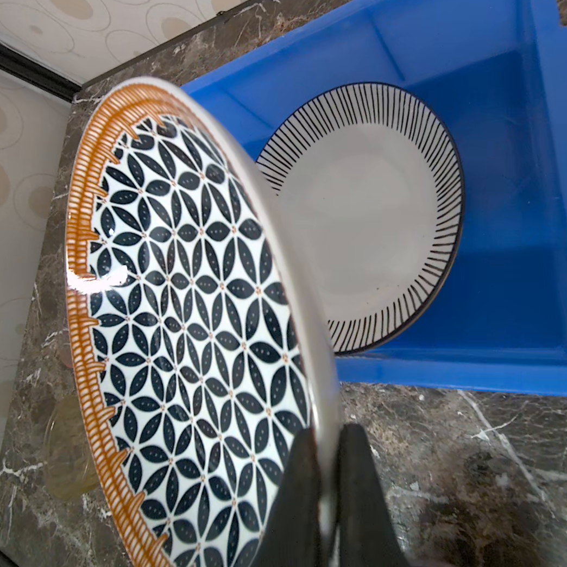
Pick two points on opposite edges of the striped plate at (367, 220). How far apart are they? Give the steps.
Physical size ~ 18.9 cm
Edges: (329, 90), (421, 313)
Size in the image = sqrt((421 - 329)**2 + (313 - 90)**2) = 241 px
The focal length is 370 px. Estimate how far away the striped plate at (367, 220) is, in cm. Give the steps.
Distance = focal length * physical size / size in the image = 370 * 18.9 / 241 = 29.0 cm
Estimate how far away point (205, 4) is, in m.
0.53
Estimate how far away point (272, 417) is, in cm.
14.2
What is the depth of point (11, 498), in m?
0.54
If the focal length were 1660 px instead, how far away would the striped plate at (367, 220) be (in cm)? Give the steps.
Distance = focal length * physical size / size in the image = 1660 * 18.9 / 241 = 130.2 cm
